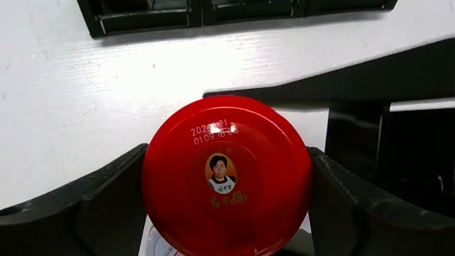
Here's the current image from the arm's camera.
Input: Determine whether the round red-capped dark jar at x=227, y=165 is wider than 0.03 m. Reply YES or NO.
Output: YES.
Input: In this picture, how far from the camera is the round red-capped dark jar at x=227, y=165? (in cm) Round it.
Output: 12 cm from the camera.
